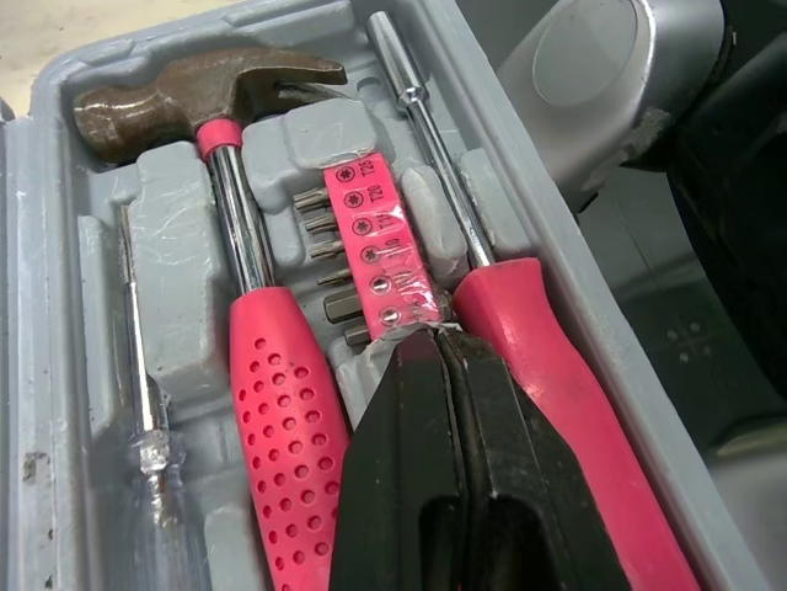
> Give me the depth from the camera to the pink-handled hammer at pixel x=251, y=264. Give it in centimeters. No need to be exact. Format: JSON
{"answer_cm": 11}
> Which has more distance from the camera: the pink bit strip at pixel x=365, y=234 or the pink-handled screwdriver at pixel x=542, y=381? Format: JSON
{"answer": "pink bit strip"}
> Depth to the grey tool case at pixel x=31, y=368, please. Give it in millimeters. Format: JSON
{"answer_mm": 99}
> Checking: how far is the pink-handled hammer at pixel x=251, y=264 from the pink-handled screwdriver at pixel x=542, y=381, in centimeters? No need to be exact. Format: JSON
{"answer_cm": 7}
